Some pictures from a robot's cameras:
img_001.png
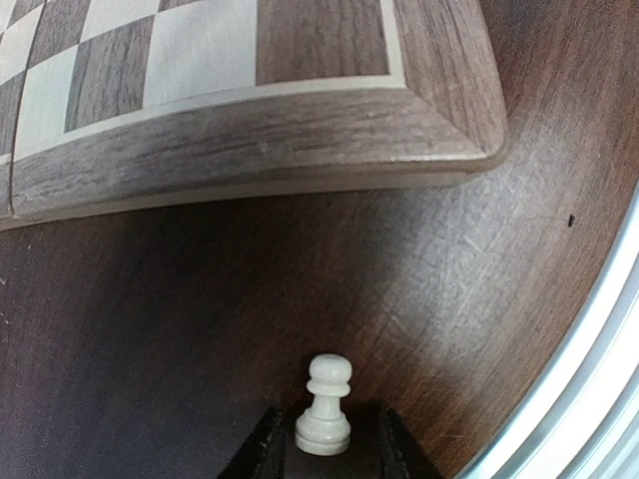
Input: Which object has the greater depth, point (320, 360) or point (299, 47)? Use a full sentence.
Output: Between point (320, 360) and point (299, 47), the more distant from the lens is point (320, 360).
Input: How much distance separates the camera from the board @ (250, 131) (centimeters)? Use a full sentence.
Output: The range from the camera to the board @ (250, 131) is 6.9 centimetres.
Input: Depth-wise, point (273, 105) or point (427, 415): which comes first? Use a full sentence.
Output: Of point (427, 415) and point (273, 105), the one nearer the lens is point (273, 105).
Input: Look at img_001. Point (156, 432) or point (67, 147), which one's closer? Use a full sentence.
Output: For point (67, 147) versus point (156, 432), closer to the camera is point (67, 147).
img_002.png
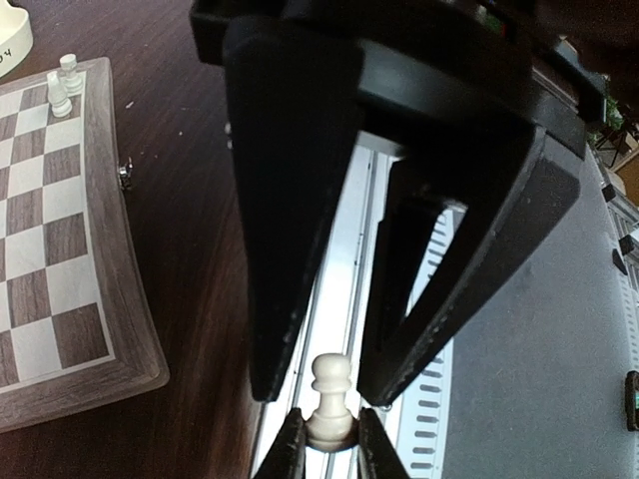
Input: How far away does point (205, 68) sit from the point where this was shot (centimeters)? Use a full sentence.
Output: The picture puts point (205, 68) at a depth of 29.2 centimetres.
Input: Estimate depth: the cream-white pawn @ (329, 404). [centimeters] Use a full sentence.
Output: The cream-white pawn @ (329, 404) lies at roughly 8.5 centimetres from the camera.
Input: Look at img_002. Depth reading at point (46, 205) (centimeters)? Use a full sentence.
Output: Point (46, 205) lies at roughly 16.4 centimetres from the camera.
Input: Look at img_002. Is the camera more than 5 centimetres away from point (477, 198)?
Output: yes
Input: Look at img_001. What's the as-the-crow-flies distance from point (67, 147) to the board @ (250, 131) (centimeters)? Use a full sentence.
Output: The actual distance between point (67, 147) and the board @ (250, 131) is close to 5.7 centimetres.
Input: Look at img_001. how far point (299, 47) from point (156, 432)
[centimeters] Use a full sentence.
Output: A straight line from point (299, 47) to point (156, 432) would be 13.1 centimetres long.
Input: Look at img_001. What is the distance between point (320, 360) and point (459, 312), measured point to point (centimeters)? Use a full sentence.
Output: From point (320, 360) to point (459, 312) it is 4.2 centimetres.
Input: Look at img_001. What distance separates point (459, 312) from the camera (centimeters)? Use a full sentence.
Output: Relative to the camera, point (459, 312) sits at a depth of 9.1 centimetres.
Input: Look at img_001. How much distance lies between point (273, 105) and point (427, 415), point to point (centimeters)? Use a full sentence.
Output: The segment joining point (273, 105) and point (427, 415) has a length of 9.7 centimetres.
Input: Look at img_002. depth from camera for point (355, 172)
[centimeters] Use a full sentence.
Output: Measured from the camera, point (355, 172) is 28.6 centimetres away.
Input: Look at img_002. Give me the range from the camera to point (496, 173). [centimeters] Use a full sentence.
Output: Looking through the camera, point (496, 173) is about 6.2 centimetres away.
